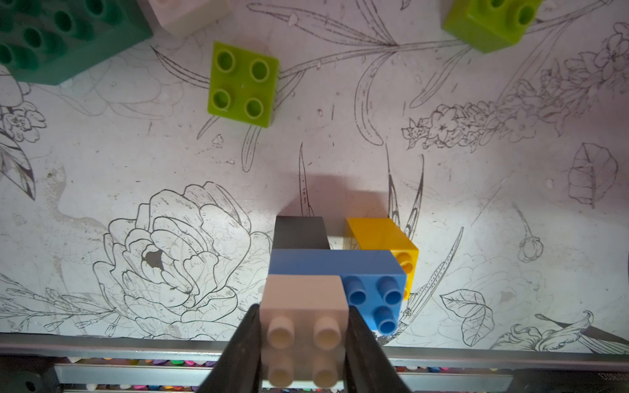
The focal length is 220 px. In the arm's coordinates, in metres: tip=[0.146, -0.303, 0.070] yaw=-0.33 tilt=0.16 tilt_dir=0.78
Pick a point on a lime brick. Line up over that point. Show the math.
Lime brick: pixel (243, 75)
Going straight down, the gripper lands at: (305, 317)
Gap right in the picture ≈ -0.026 m
Gap up in the picture ≈ 0.096 m
Picture right, in the arm's axes = (cos(yaw), sin(yaw)) = (cos(-0.33), sin(-0.33)) = (0.946, -0.324)
Picture up, in the arm's axes = (-sin(yaw), cos(yaw)) = (0.324, 0.946)
Move = gap right × picture right + gap up × picture up = -0.026 × (0.946, -0.324) + 0.096 × (0.324, 0.946) = (0.007, 0.099) m
Goal = tip + move = (0.146, -0.303) + (0.007, 0.099) = (0.153, -0.204) m
Length of the move = √(0.007² + 0.099²) = 0.099 m
Lined up before the move (within 0.02 m)? 0.099 ≥ 0.02, so no
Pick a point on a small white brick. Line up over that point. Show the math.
Small white brick: pixel (304, 310)
Going straight down, the gripper lands at: (305, 317)
Gap right in the picture ≈ -0.001 m
Gap up in the picture ≈ 0.019 m
Picture right, in the arm's axes = (cos(yaw), sin(yaw)) = (cos(-0.33), sin(-0.33)) = (0.946, -0.324)
Picture up, in the arm's axes = (-sin(yaw), cos(yaw)) = (0.324, 0.946)
Move = gap right × picture right + gap up × picture up = -0.001 × (0.946, -0.324) + 0.019 × (0.324, 0.946) = (0.005, 0.018) m
Goal = tip + move = (0.146, -0.303) + (0.005, 0.018) = (0.151, -0.285) m
Length of the move = √(0.005² + 0.018²) = 0.019 m
Lined up before the move (within 0.02 m)? 0.019 < 0.02, so yes
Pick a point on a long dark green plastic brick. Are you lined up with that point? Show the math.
Long dark green plastic brick: pixel (57, 36)
Going straight down, the gripper lands at: (305, 317)
Gap right in the picture ≈ -0.110 m
Gap up in the picture ≈ 0.110 m
Picture right, in the arm's axes = (cos(yaw), sin(yaw)) = (cos(-0.33), sin(-0.33)) = (0.946, -0.324)
Picture up, in the arm's axes = (-sin(yaw), cos(yaw)) = (0.324, 0.946)
Move = gap right × picture right + gap up × picture up = -0.110 × (0.946, -0.324) + 0.110 × (0.324, 0.946) = (-0.068, 0.140) m
Goal = tip + move = (0.146, -0.303) + (-0.068, 0.140) = (0.078, -0.163) m
Length of the move = √((-0.068)² + 0.140²) = 0.156 m
Lined up (within 0.02 m)? 0.156 ≥ 0.02, so no
